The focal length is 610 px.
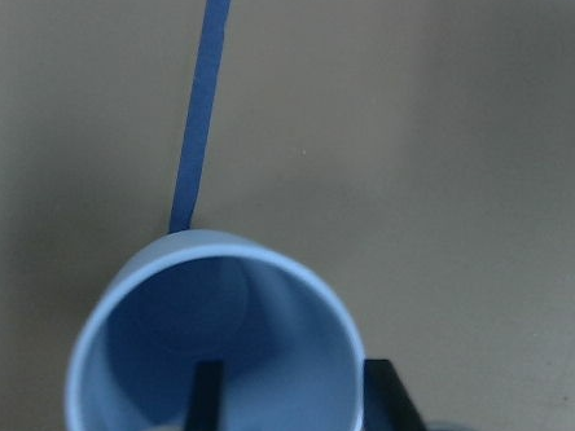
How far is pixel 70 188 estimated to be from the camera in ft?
0.880

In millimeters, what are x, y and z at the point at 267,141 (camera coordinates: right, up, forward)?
(-9, 35, 282)

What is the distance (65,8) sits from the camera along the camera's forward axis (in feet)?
0.835

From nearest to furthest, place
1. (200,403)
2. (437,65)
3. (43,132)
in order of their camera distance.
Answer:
(200,403), (43,132), (437,65)

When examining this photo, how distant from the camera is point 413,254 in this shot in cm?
30.6

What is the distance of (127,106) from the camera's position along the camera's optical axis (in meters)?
0.267

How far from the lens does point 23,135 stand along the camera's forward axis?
0.855ft

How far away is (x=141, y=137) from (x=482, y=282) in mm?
184

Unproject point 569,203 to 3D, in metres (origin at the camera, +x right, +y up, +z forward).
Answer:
(0.143, 0.006, 0.316)

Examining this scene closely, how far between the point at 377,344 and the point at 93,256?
0.476 feet

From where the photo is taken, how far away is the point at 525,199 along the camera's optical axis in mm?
311

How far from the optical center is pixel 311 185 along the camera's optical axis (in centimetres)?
29.0

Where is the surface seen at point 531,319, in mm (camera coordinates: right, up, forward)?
(126, -53, 324)

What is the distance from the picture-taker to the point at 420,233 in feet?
0.998

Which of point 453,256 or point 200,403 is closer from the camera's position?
point 200,403

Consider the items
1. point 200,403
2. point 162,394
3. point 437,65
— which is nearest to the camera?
point 200,403

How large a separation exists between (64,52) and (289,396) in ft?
0.565

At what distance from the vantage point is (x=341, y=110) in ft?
0.938

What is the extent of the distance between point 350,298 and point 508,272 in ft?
0.272

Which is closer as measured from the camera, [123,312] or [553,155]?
[123,312]

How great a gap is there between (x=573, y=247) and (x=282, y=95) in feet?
0.559

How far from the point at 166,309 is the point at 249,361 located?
4.9cm
